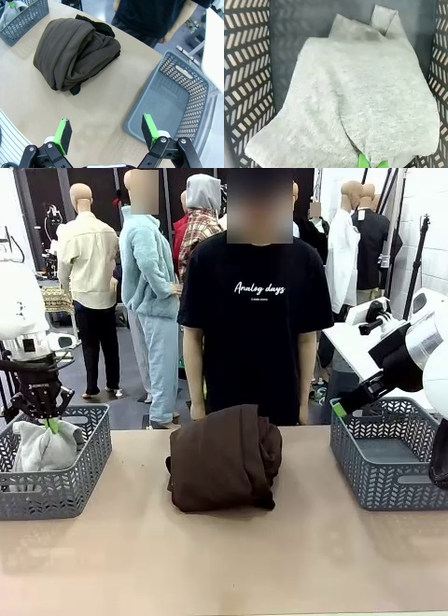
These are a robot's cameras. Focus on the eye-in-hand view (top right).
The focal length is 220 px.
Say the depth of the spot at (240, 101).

Its depth is about 210 millimeters.

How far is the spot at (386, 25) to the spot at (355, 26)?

Best guess: 34 millimeters.

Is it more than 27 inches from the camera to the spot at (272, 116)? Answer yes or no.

No

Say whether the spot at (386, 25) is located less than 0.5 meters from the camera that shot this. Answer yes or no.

Yes

